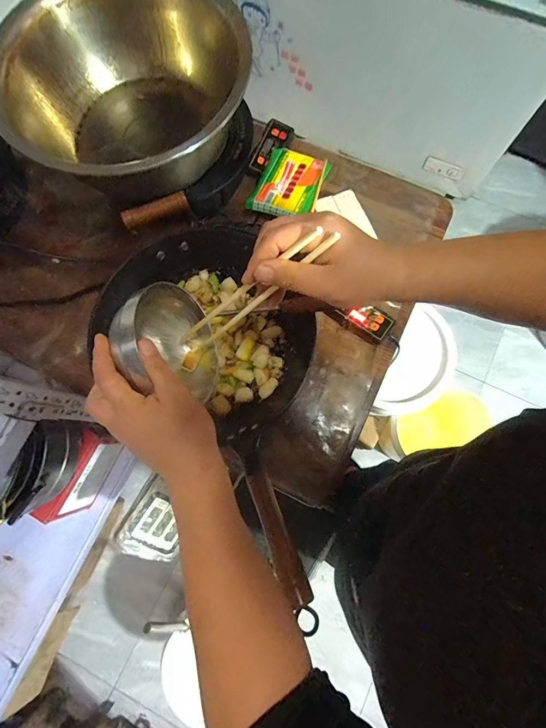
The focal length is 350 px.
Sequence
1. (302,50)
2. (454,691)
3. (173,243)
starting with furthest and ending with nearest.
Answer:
(302,50), (173,243), (454,691)

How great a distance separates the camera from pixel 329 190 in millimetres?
759

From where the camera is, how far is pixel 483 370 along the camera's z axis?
1.44 metres

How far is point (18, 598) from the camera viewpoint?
0.98 metres

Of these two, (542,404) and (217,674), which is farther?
(542,404)

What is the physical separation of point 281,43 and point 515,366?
1552 millimetres

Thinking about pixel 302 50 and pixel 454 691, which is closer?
pixel 454 691

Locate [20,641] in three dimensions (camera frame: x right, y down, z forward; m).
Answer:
(-0.687, 0.755, 0.951)

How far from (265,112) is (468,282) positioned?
1.69 meters

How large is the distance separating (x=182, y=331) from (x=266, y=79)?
1542 millimetres

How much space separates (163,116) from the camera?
0.80 metres

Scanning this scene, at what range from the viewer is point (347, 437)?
2.078 feet

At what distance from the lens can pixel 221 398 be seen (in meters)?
0.55

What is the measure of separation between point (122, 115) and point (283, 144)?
1.034 feet

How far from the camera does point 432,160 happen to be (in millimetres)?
1444

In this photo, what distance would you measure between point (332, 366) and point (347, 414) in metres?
0.09

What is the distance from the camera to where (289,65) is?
1365 mm

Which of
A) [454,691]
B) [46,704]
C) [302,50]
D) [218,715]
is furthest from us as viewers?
[302,50]

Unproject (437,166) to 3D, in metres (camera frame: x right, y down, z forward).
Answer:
(0.686, -0.824, 1.456)

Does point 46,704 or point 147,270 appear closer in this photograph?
point 147,270

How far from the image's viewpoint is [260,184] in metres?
0.71

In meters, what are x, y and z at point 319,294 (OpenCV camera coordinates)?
(0.039, -0.059, 0.294)

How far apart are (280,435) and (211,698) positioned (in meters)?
0.41
